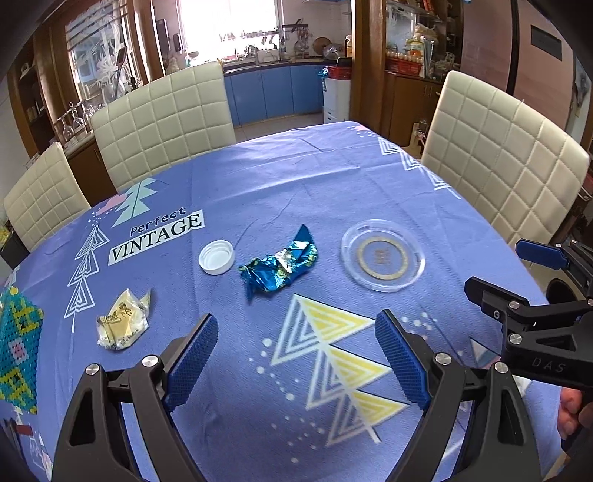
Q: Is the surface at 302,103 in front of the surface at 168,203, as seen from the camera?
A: No
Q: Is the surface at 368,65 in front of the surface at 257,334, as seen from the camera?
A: No
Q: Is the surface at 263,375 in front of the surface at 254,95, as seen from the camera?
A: Yes
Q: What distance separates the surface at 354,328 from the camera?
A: Its depth is about 187 millimetres.
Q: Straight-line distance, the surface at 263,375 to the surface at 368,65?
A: Around 1957 millimetres, point to point.
